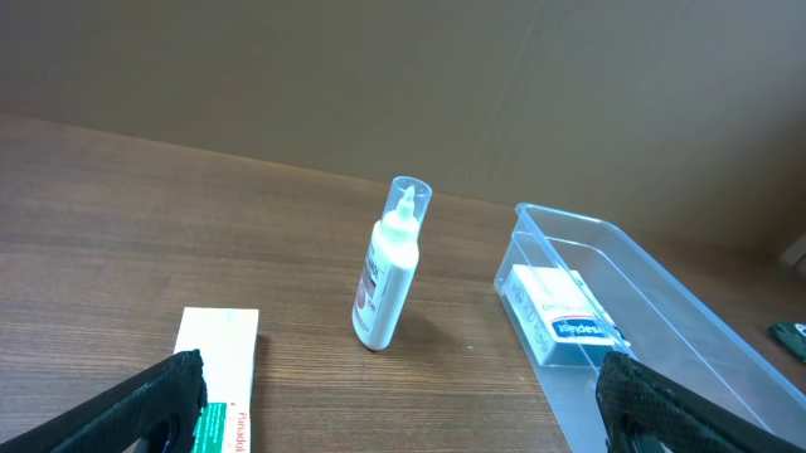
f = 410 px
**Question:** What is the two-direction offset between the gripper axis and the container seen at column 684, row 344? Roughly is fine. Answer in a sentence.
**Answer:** The in-plane displacement from the gripper axis to the container seen at column 684, row 344 amounts to 0.25 m right and 0.18 m down.

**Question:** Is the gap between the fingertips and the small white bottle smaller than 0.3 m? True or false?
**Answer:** True.

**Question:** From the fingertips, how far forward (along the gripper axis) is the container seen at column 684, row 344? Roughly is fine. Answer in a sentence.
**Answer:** The forward distance from the fingertips along the approach axis to the container seen at column 684, row 344 is 0.20 m.

